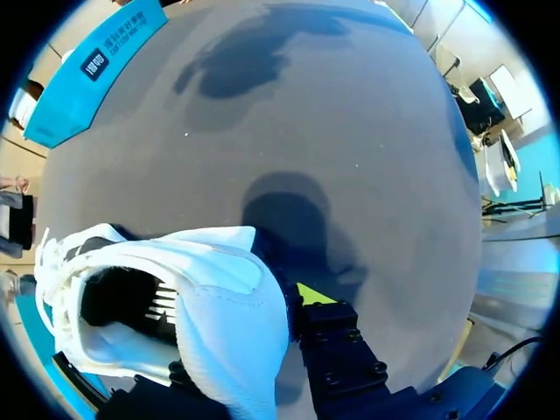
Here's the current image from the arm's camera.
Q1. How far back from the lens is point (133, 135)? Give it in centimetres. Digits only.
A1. 15.5

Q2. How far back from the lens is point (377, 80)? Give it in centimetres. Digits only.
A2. 16.4

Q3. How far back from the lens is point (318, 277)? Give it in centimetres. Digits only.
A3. 14.0

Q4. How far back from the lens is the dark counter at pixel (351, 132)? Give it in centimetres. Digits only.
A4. 15.4

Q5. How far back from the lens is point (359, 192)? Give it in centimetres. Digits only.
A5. 14.8

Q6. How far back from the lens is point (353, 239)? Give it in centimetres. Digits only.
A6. 14.3

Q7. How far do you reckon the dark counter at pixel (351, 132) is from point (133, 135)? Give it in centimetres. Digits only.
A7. 24.3

